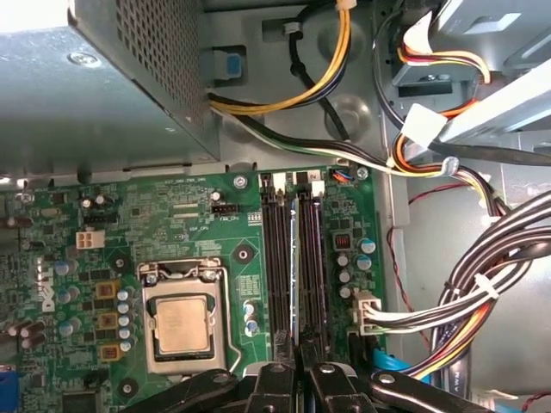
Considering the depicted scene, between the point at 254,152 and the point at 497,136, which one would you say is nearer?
the point at 497,136

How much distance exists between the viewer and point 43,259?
208mm

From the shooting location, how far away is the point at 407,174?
7.42 inches

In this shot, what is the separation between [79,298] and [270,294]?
117 mm

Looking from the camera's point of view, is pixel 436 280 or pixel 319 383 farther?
pixel 436 280

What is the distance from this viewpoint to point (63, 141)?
14.7 cm

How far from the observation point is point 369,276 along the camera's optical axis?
200 millimetres

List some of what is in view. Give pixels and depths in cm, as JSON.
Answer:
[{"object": "processor", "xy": [182, 325], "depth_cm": 19.9}]

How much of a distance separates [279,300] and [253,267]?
0.03 m

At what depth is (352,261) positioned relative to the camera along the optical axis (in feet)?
0.65

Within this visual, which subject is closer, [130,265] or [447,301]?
[447,301]

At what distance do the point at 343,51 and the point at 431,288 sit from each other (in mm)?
154

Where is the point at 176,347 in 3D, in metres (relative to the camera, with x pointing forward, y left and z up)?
(0.198, 0.057, -0.080)

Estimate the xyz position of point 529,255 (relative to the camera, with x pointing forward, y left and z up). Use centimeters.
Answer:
(14.1, -10.7, -1.9)

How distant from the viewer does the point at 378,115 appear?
0.711 ft

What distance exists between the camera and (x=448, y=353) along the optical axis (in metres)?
0.15

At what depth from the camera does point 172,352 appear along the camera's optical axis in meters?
0.20

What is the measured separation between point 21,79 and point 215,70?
147mm
